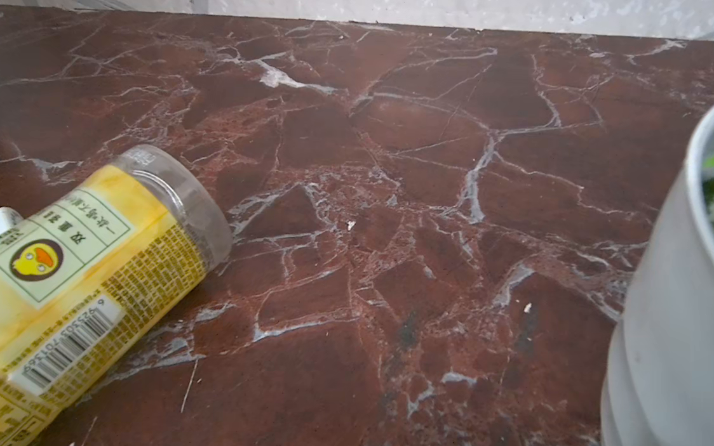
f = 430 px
[request] Estimate depth: point column 566, row 282.
[reply] 8.1 inches.
[request] How long would a straight line from point column 566, row 282 to point column 695, row 300 be?
[reply] 5.0 inches.
[request] Can you see whether point column 89, row 432 or point column 61, row 163 is farther from the camera?
[reply] Point column 61, row 163.
[request] Depth difference? point column 87, row 4 vs. point column 706, row 249.
[reply] 16.1 inches.
[request] Camera distance of point column 556, row 294?
[reply] 8.0 inches.
[request] Estimate depth: point column 695, row 300.
[reply] 3.3 inches.
[request] Work out how far point column 87, row 4 is from point column 706, row 249.
[reply] 23.1 inches.
